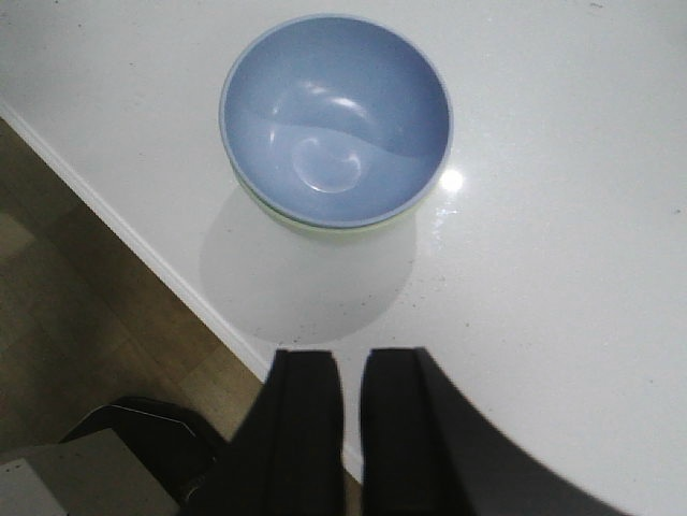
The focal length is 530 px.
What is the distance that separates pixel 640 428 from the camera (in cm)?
31.6

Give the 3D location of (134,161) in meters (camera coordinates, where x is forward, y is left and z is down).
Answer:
(0.385, 0.149, -0.061)

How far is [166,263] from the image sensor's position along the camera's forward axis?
353mm

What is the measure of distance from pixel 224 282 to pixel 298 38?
0.16 m

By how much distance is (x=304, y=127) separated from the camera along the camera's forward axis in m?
0.37

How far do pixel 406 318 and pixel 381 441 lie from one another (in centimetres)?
25.6

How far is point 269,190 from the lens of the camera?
334 millimetres

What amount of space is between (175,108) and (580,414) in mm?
351

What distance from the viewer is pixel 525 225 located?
373 mm

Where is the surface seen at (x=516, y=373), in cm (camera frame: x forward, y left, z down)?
(32.8, -10.9, 7.9)

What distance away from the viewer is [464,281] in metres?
0.35

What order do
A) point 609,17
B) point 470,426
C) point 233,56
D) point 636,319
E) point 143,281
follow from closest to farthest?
point 470,426
point 636,319
point 233,56
point 609,17
point 143,281

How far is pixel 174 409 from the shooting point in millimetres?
1070

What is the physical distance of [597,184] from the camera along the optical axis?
38.9 centimetres

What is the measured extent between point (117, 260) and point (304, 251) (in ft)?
3.27

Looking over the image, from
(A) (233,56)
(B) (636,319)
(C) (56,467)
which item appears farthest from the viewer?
(C) (56,467)

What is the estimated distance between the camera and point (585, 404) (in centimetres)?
32.1

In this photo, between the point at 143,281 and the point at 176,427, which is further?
the point at 143,281

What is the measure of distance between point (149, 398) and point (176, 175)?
851 millimetres

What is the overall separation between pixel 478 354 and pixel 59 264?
3.784 feet

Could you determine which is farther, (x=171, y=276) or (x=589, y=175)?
(x=589, y=175)

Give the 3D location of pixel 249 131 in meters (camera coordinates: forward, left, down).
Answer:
(0.337, 0.058, -0.072)
